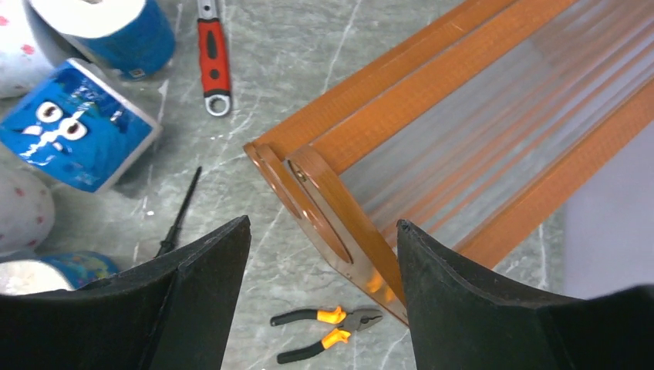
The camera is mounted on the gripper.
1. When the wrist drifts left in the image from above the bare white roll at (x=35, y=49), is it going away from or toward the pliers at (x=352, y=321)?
Away from
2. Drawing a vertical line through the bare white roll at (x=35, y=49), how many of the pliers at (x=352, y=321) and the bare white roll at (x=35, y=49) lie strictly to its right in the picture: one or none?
One
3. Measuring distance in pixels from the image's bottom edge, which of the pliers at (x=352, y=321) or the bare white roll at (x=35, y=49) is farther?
The bare white roll
